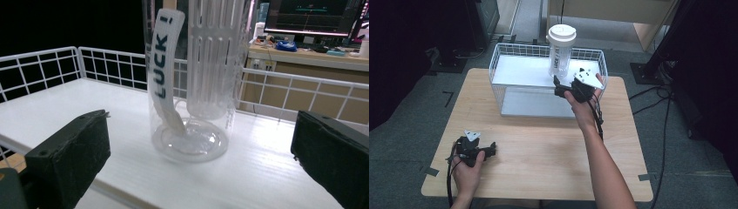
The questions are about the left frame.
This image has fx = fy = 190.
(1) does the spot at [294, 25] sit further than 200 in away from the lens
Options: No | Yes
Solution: No
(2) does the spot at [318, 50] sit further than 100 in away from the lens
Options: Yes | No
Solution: No
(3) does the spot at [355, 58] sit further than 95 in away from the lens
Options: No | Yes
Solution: No
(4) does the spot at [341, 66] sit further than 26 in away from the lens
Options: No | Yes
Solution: Yes
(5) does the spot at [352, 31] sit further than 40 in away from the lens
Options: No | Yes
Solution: Yes
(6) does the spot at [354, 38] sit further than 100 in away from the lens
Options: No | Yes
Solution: No
